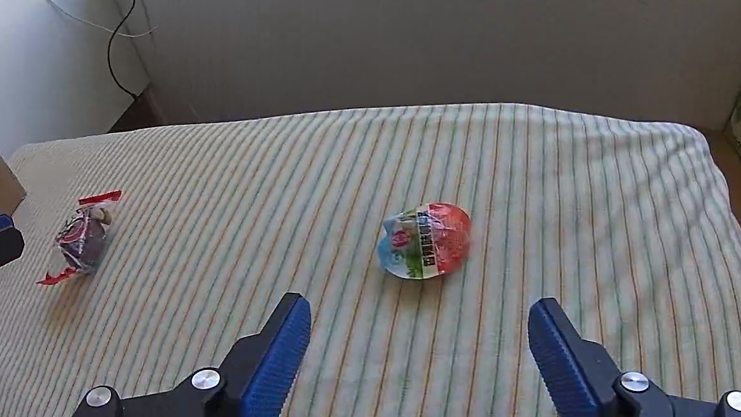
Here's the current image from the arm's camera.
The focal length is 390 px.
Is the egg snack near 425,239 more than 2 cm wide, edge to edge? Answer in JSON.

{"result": true}

